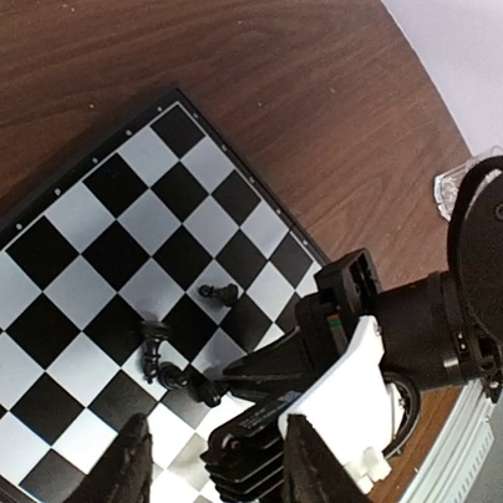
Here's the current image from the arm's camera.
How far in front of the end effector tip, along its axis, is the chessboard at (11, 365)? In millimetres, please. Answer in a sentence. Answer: For the fingertips to be even with the chessboard at (11, 365), the arm must advance 85 mm.
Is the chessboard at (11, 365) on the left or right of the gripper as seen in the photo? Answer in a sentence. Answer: To center on the chessboard at (11, 365), the arm must translate left.
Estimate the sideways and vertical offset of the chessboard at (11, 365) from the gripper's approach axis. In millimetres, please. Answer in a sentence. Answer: Aligning the claw with the chessboard at (11, 365) in gripper coordinates takes 113 mm to the left and 70 mm down.
